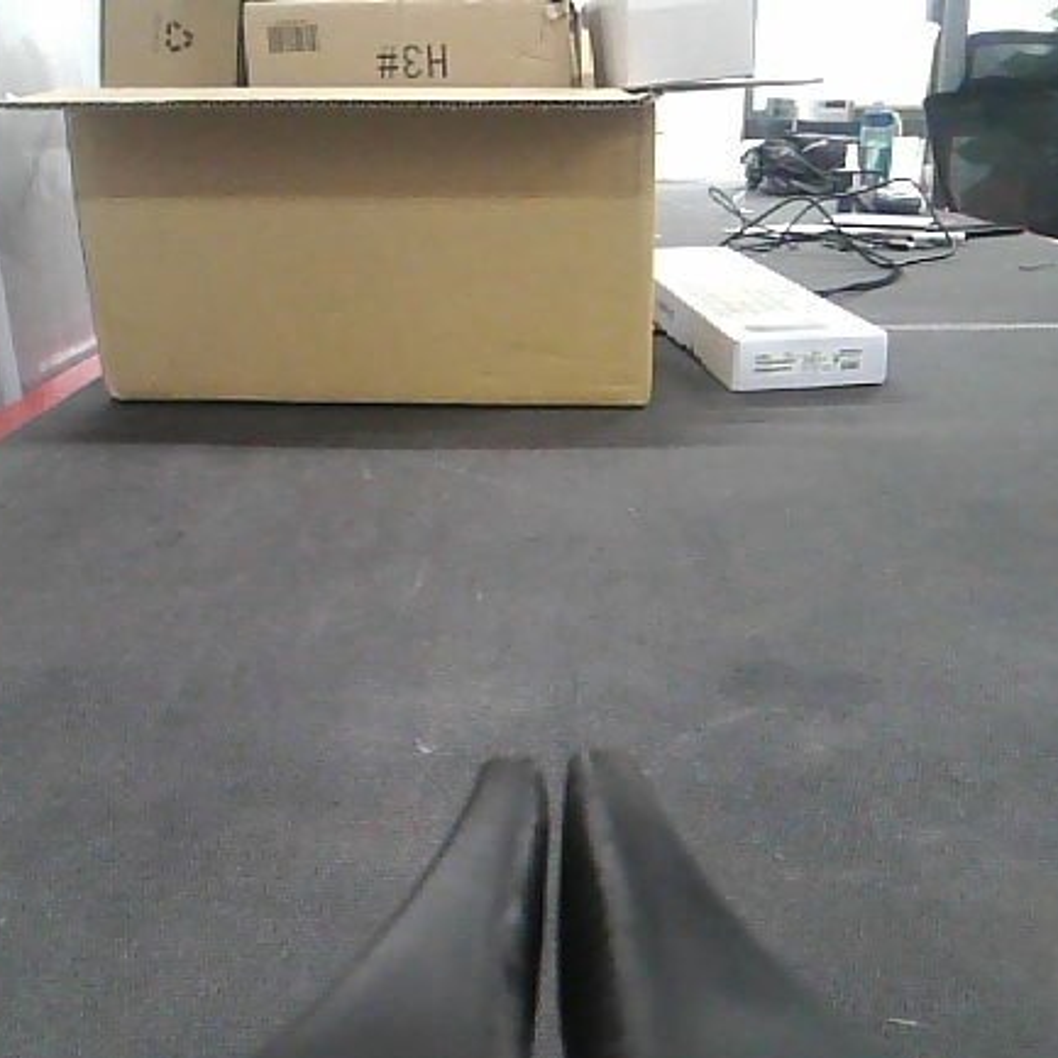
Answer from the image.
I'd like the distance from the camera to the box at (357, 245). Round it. 36 inches
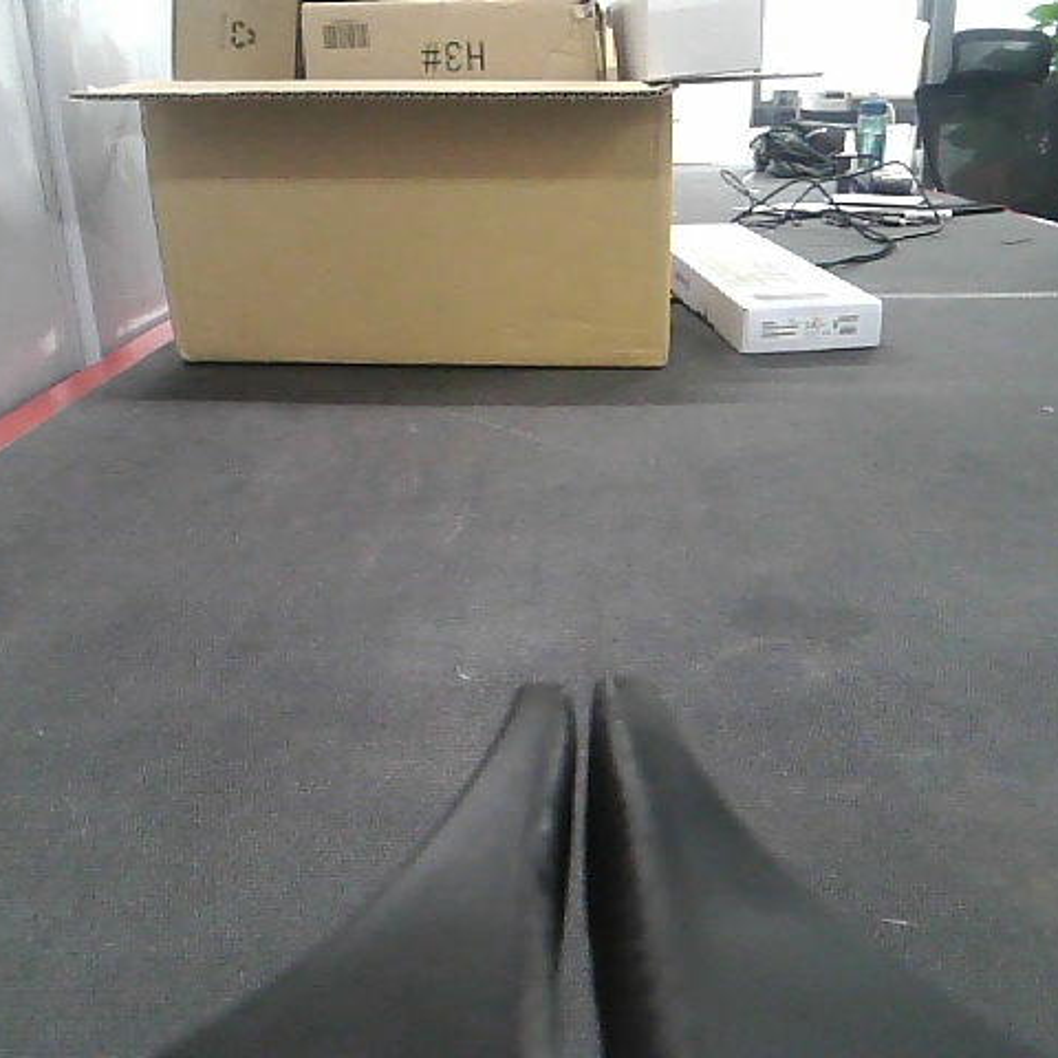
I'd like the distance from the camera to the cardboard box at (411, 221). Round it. 36 inches
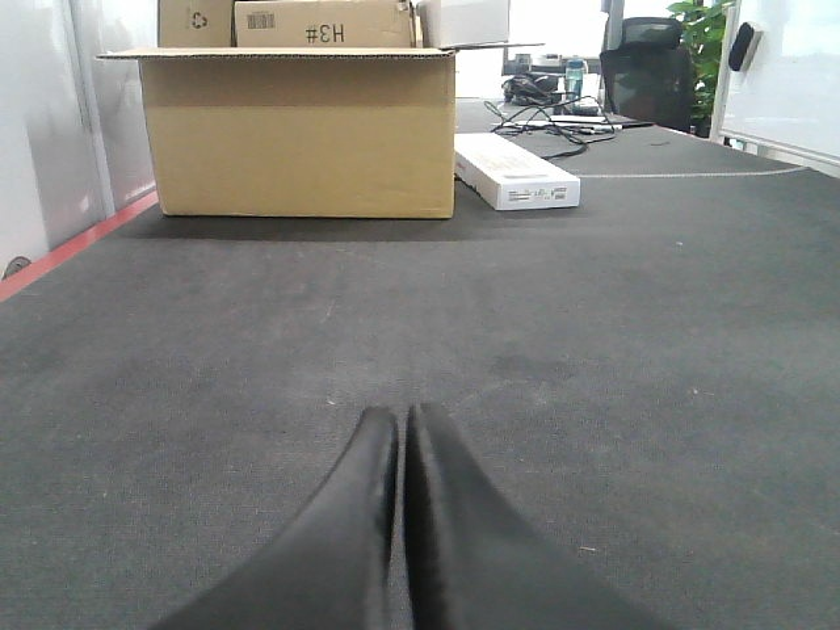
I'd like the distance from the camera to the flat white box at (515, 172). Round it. 43 inches
